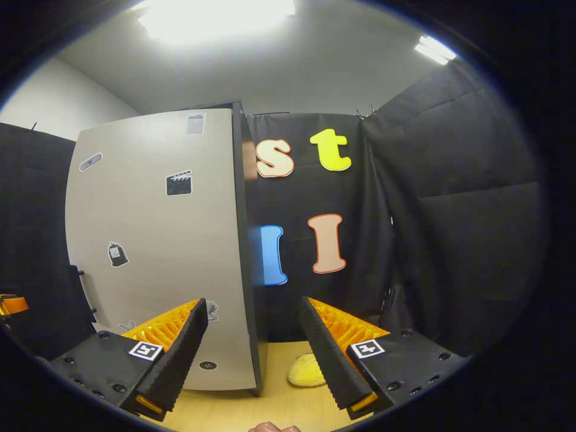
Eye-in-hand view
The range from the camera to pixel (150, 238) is 27.5 centimeters.
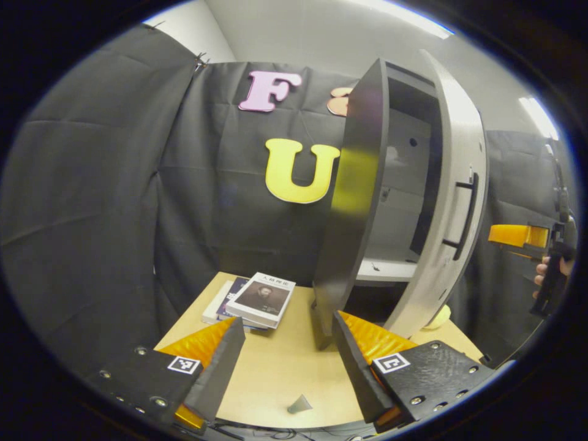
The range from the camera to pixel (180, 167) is 80.7 centimeters.
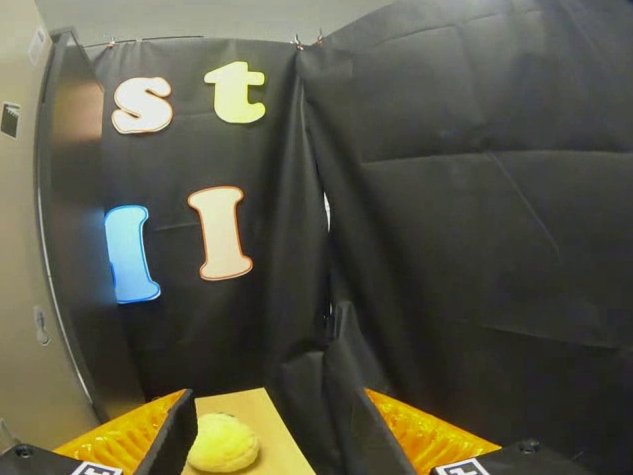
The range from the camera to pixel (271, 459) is 53.9 centimeters.
